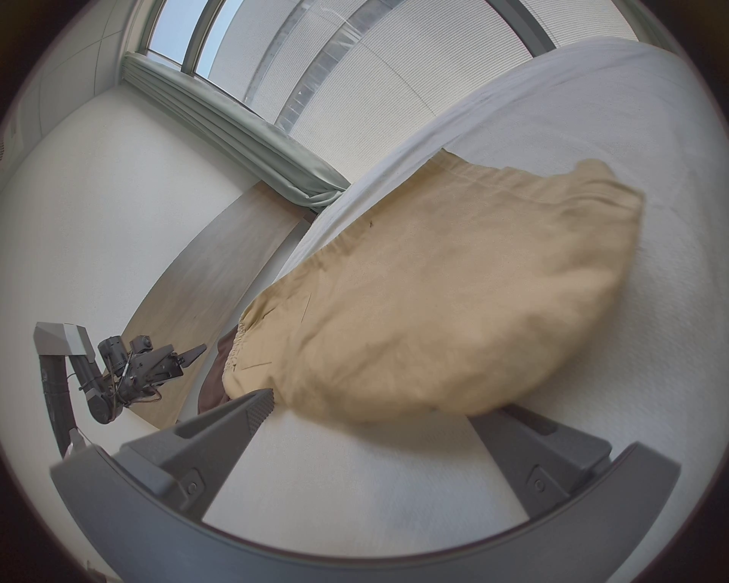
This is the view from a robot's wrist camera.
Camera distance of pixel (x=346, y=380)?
about 10.7 cm
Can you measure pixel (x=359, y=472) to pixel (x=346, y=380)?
about 5.2 cm
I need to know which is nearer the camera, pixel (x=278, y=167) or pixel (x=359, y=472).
pixel (x=359, y=472)
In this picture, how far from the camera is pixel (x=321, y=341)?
about 14.5 cm
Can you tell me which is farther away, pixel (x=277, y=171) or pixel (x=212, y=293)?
pixel (x=277, y=171)
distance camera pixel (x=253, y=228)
about 100.9 cm
